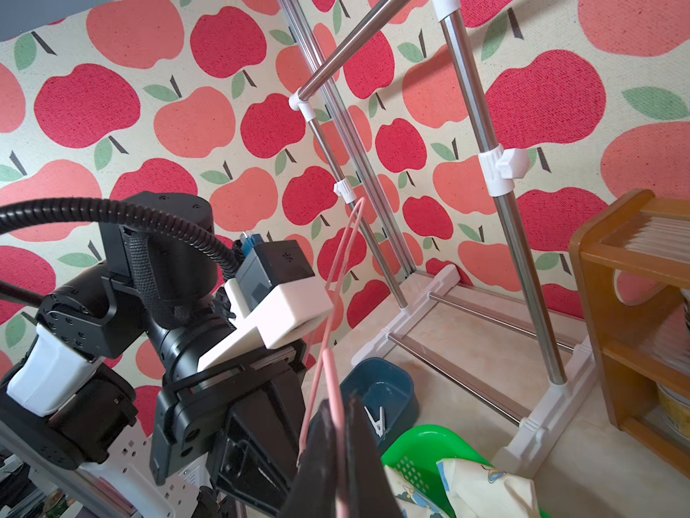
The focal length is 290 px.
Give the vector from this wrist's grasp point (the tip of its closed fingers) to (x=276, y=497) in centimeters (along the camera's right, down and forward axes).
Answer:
(-3.4, 7.0, 5.9)

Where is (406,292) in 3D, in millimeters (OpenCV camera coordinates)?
(193, 95, 923)

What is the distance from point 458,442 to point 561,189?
421mm

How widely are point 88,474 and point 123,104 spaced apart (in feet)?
2.08

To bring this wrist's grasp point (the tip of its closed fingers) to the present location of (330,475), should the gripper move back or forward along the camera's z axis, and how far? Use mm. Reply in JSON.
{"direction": "back", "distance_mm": 30}

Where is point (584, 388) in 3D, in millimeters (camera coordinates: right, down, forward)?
(368, 185, 462)

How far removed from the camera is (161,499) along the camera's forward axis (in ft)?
1.41

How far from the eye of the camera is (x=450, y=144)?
0.63 meters

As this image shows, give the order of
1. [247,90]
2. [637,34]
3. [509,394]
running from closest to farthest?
[637,34] → [509,394] → [247,90]

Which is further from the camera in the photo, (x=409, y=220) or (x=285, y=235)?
(x=409, y=220)

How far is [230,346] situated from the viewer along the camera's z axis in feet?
0.49

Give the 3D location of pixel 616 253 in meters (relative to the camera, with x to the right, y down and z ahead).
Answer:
(0.263, -0.006, 0.288)

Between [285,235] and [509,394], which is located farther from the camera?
[285,235]

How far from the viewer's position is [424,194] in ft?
2.57

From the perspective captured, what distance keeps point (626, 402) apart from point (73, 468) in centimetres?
68.8

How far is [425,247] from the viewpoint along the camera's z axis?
0.92m

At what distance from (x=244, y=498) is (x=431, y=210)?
740 mm

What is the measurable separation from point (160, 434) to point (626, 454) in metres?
0.56

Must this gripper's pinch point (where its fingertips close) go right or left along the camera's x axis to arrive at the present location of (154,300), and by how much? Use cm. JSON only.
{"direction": "left", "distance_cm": 12.3}

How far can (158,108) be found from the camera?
0.63 m

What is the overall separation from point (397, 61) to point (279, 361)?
64.9cm

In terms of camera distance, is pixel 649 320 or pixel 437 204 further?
pixel 437 204

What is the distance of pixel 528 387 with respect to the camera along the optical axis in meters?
0.53

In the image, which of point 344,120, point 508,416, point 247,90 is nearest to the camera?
point 508,416

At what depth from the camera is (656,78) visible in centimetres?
35.0

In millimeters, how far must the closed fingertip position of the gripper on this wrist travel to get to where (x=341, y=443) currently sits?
22

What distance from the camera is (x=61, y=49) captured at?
0.55m
